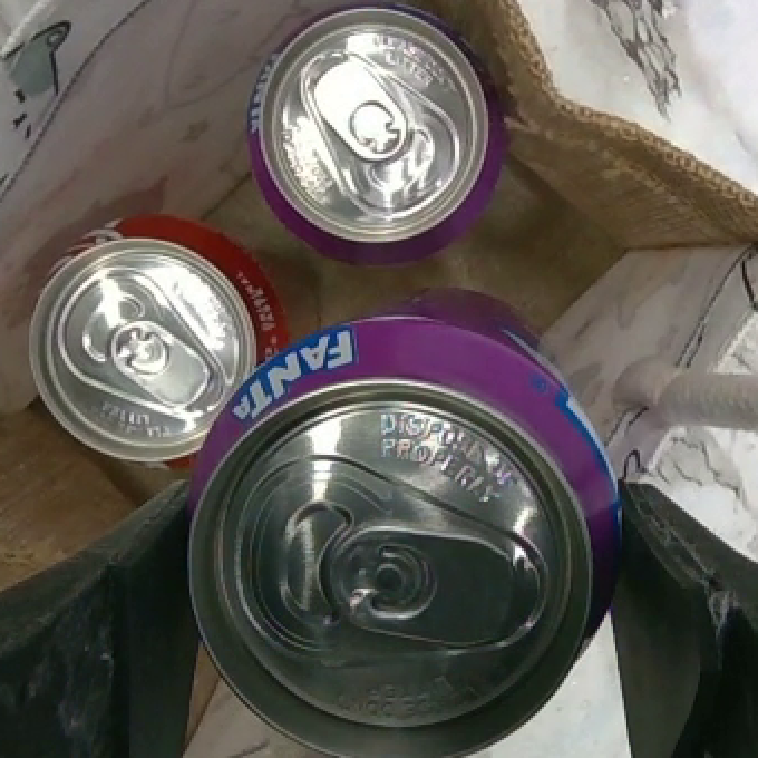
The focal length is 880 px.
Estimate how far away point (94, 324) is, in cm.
20.7
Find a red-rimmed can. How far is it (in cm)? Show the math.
Pixel: (159, 315)
Endpoints: (67, 431), (224, 237)
Span in the image = sqrt((224 - 67)**2 + (431 - 237)**2) = 250 px
True span ~ 6.0 cm
Distance from the camera = focal length * true span / span in the image = 880 * 6.0 / 250 = 21.1 cm
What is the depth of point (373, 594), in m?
0.12
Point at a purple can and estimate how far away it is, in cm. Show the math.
Pixel: (406, 527)
Endpoints: (301, 341), (498, 736)
Span in the image = sqrt((498 - 301)**2 + (736 - 341)**2) = 441 px
True span ~ 6.1 cm
Distance from the camera = focal length * true span / span in the image = 880 * 6.1 / 441 = 12.2 cm
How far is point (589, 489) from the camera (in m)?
0.12
